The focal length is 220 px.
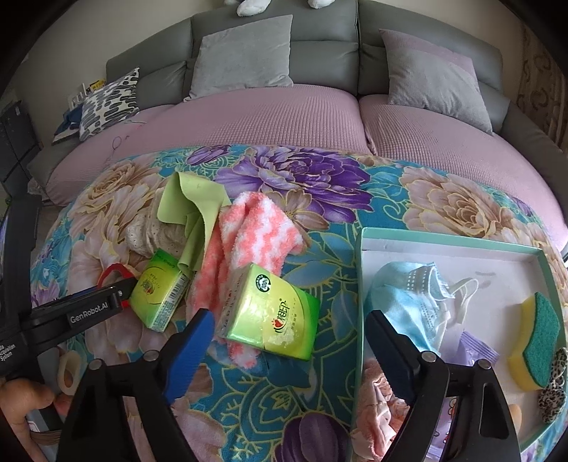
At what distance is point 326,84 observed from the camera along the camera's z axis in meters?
0.640

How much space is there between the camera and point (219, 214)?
0.170m

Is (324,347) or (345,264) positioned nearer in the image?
(324,347)

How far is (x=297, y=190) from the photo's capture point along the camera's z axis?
0.249 metres

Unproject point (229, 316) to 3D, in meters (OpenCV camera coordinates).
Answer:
(-0.032, 0.036, 0.115)

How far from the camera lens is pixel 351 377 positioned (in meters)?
0.136

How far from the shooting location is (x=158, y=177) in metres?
0.291

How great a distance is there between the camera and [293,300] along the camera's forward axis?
139mm

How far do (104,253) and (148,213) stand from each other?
0.103 metres

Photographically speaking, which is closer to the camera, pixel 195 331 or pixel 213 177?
pixel 195 331

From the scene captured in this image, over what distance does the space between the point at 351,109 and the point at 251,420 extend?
670mm

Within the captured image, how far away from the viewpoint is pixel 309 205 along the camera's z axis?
235 millimetres

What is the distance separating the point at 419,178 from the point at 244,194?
0.808 feet

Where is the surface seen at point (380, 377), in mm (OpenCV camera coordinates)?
(51, 70, 99)

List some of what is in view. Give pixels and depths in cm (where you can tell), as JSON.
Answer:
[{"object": "yellow-green sponge", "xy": [536, 331]}, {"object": "roll", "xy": [114, 272], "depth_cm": 19.0}, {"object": "blue face mask", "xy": [408, 299], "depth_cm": 12.2}, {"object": "green cloth", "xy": [192, 199], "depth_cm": 16.1}, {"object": "pink cloth", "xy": [380, 409], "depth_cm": 7.9}, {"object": "green tissue pack", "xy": [273, 313], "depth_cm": 12.7}]

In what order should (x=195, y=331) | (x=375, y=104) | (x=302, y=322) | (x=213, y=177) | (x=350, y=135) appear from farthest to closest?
(x=375, y=104) > (x=350, y=135) > (x=213, y=177) > (x=302, y=322) > (x=195, y=331)

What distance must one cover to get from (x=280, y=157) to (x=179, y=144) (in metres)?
0.249

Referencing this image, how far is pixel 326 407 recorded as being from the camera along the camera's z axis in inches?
4.92
